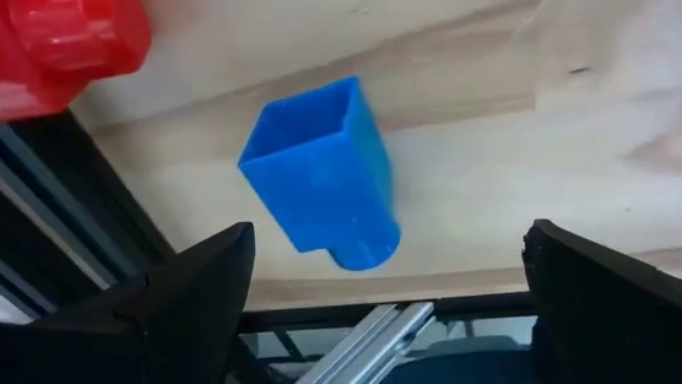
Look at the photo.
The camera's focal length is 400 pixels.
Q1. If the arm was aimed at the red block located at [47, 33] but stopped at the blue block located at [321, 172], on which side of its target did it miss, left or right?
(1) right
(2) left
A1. 1

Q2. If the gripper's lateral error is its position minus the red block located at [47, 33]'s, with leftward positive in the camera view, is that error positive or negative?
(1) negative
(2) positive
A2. 1

